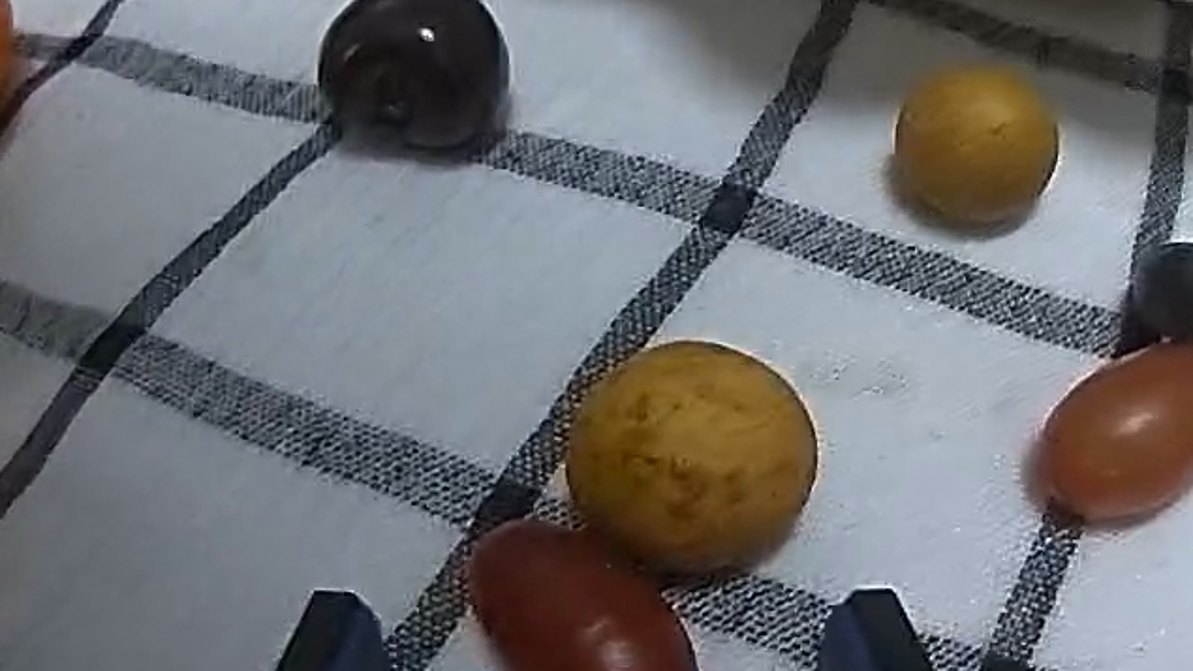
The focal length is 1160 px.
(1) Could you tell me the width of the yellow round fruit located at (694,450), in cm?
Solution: Roughly 2.6 cm.
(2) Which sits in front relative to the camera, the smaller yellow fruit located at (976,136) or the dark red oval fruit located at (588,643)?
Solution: The dark red oval fruit.
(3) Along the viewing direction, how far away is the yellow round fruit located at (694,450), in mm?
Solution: Roughly 119 mm.
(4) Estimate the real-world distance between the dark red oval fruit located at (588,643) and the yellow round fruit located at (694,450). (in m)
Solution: Roughly 0.023 m.
